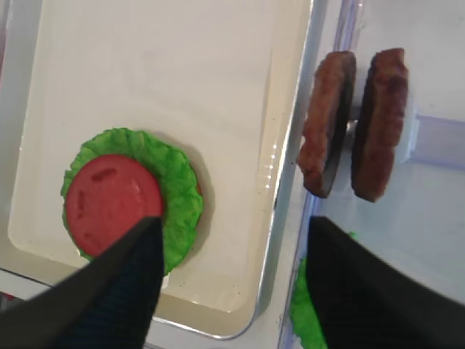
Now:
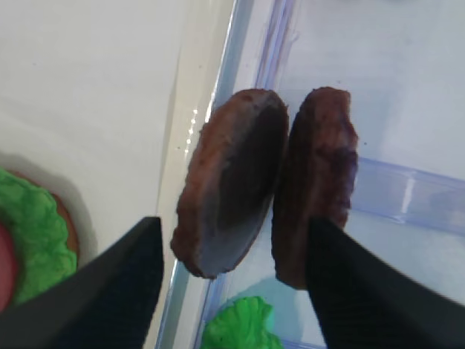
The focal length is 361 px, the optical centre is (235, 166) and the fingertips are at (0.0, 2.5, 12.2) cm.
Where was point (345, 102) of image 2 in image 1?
[399, 53]
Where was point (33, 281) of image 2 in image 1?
[172, 218]
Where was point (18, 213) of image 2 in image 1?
[163, 168]
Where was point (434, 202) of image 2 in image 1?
out of view
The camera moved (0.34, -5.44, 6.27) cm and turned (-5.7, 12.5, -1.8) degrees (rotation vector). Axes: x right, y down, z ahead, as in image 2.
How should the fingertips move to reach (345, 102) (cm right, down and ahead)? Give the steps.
Same point in image 1: (399, 53)
Lens distortion: small
Without the rotation = (399, 53) rotated by (5.7, -12.5, 1.8) degrees = (319, 26)
Disparity in y = 26 - 102 = -76 px
Pixels from centre = 26 - 166 = -140 px
Depth = (focal length · move down - pixels from centre · move ahead) / disparity = (361 · (-5.44) - (-140) · 6.27) / (-76) = (-1963.84 - (-877.8)) / (-76) = -1086.04 / (-76) = 14.3 cm
Right of the camera = (x - centre x) · depth / focal length = (345 - 235) · 14.3 / 361 = 4.4 cm
Down from the camera = (y - centre y) · depth / focal length = (102 - 166) · 14.3 / 361 = -2.5 cm
From the fingertips = (right, down, depth) - fingertips = (4.4, -2.5, 14.3) - (0.0, 2.5, 12.2) = (4.4, -5.0, 2.1) cm
Would the fingertips close on that exact spot? no
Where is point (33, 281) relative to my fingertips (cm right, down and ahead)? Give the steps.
Same point in image 1: (172, 218)
Lens distortion: small
Without the rotation = (172, 218) rotated by (5.7, -12.5, 1.8) degrees = (86, 180)
Disparity in y = 180 - 281 = -101 px
Pixels from centre = 180 - 166 = 14 px
Depth = (focal length · move down - pixels from centre · move ahead) / disparity = (361 · (-5.44) - 14 · 6.27) / (-101) = (-1963.84 - 87.78) / (-101) = -2051.62 / (-101) = 20.3 cm
Right of the camera ≈ -11.2 cm
Down from the camera ≈ 6.4 cm
From the fingertips = (right, down, depth) - fingertips = (-11.2, 6.4, 20.3) - (0.0, 2.5, 12.2) = (-11.2, 3.9, 8.1) cm
Would the fingertips close on that exact spot? no
